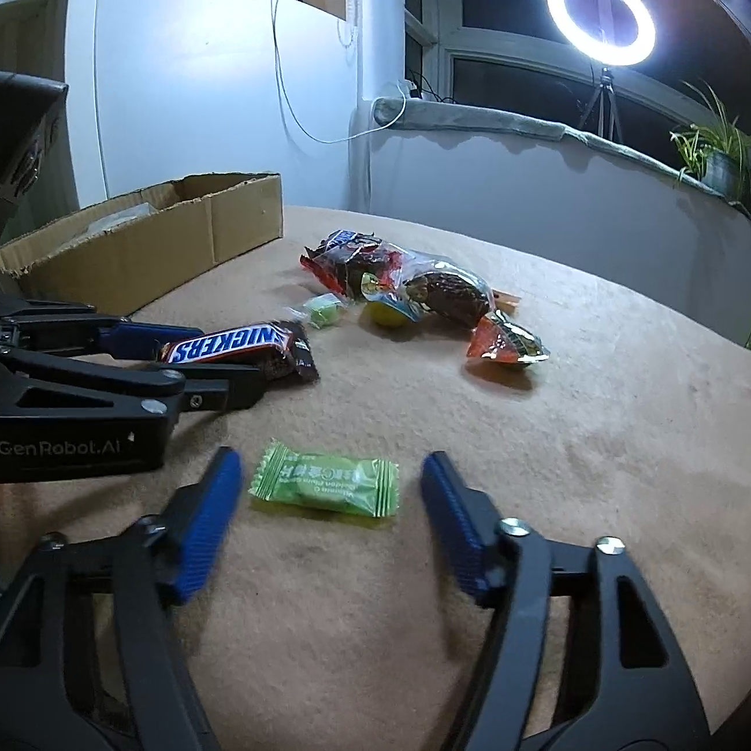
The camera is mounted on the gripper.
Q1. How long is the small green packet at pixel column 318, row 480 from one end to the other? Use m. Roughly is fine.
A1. roughly 0.05 meters

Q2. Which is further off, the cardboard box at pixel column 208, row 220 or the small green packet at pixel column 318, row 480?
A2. the cardboard box

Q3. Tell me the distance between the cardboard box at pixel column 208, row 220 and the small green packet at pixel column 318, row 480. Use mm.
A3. roughly 216 millimeters

